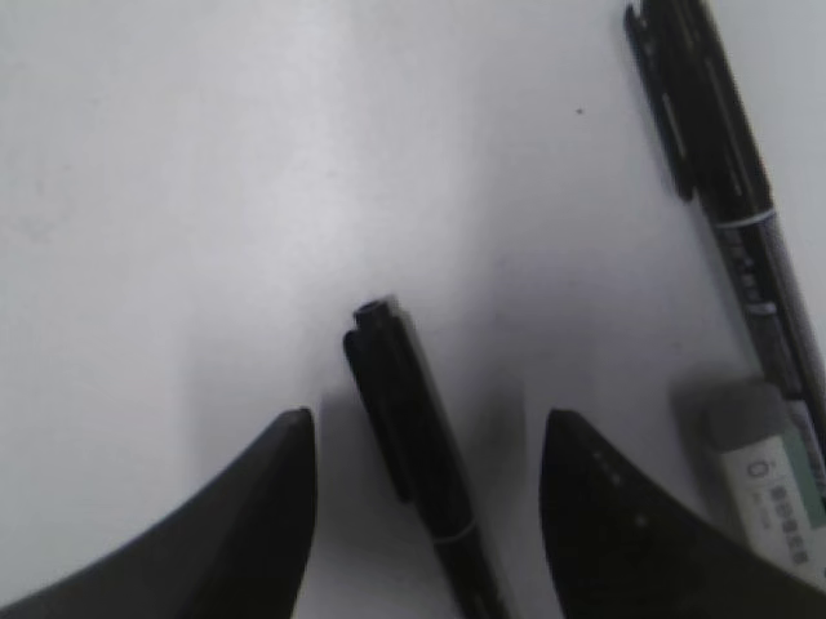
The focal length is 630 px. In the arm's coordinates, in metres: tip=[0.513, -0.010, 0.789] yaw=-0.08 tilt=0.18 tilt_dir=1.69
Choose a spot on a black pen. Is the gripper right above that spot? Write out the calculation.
Black pen: pixel (409, 439)
Where the gripper would land: (425, 436)
Error right in the image ≈ -0.004 m
Error up in the image ≈ 0.000 m
Image right, in the arm's axes = (cos(yaw), sin(yaw)) = (cos(-0.08), sin(-0.08)) = (0.997, -0.080)
Image up, in the arm's axes = (-sin(yaw), cos(yaw)) = (0.080, 0.997)
Move = error right * image right + error up * image up = -0.004 * (0.997, -0.080) + 0.000 * (0.080, 0.997) = (-0.004, 0.000) m
Target = tip + move = (0.513, -0.010) + (-0.004, 0.000) = (0.509, -0.010) m
Length of the move = sqrt((-0.004)^2 + 0.000^2) = 0.004 m
Lined up (within 0.02 m)? 0.004 < 0.02, so yes
